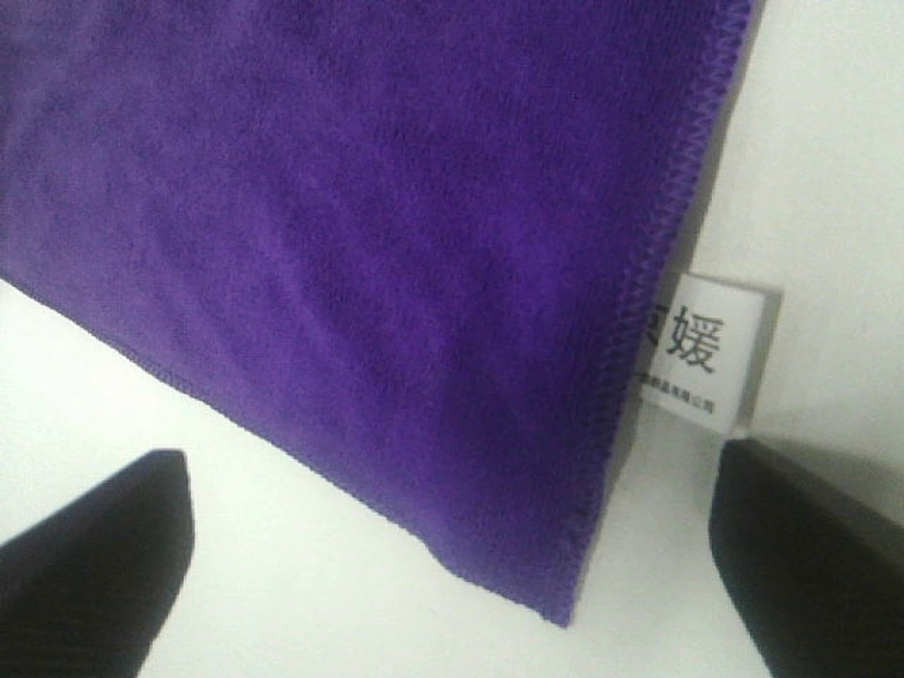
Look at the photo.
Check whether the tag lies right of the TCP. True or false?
True.
